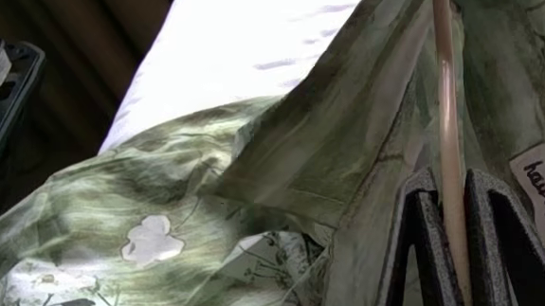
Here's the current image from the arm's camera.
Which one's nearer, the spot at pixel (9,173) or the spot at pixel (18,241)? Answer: the spot at pixel (18,241)
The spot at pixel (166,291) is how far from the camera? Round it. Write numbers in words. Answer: thirty-nine centimetres
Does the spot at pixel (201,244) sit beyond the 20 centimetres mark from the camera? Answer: yep
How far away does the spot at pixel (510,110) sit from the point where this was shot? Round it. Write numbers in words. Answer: sixteen centimetres
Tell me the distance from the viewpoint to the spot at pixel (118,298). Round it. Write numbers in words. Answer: thirty-nine centimetres
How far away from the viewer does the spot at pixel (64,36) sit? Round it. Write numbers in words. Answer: one hundred sixty centimetres
